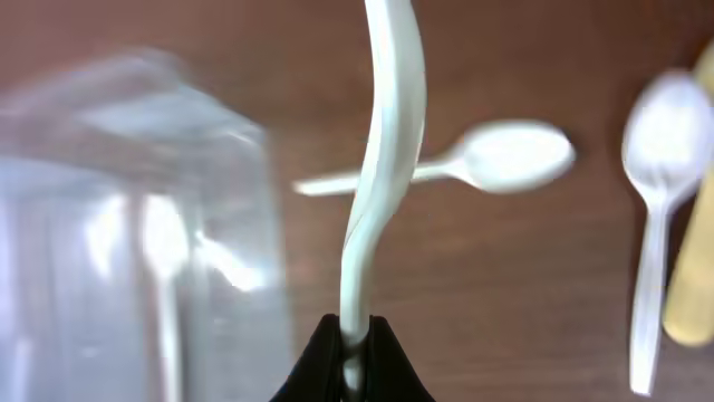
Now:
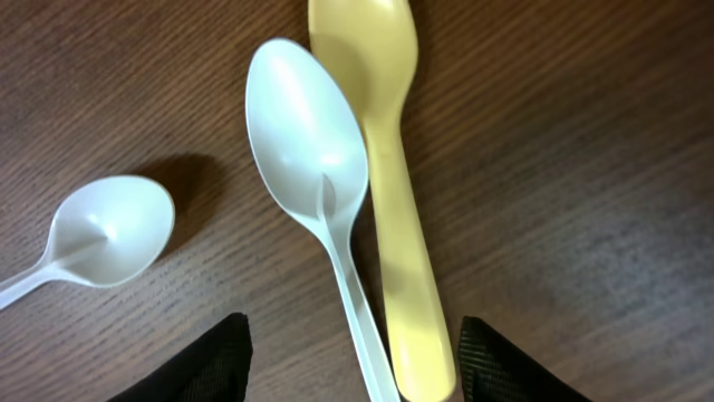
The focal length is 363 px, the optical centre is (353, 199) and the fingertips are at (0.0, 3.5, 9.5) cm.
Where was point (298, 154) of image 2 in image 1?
[652, 148]
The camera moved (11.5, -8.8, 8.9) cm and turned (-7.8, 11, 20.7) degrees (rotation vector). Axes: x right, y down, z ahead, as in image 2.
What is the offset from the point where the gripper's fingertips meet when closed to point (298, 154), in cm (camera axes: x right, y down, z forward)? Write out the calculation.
Same point in image 1: (652, 148)
Lens distortion: small
With the camera's turn undone = (652, 148) rotated by (7.8, -11, -20.7) degrees = (520, 22)
Shift in x = 520 - 298 = 222 px
Pixels from centre = 520 - 353 = 167 px
Depth = (focal length × move right - pixels from centre × move ahead) / shift = (363 × 11.5 - 167 × 8.9) / 222 = (4174.5 - 1486.3) / 222 = 2688.2 / 222 = 12.1 cm
Right of the camera = (x - centre x) × depth / focal length = (298 - 353) × 12.1 / 363 = -1.8 cm
Down from the camera = (y - centre y) × depth / focal length = (154 - 199) × 12.1 / 363 = -1.5 cm
From the fingertips = (right, down, depth) - fingertips = (-1.8, -1.5, 12.1) - (0.0, 3.5, 9.5) = (-1.8, -5.0, 2.6) cm
Between the fingers? no
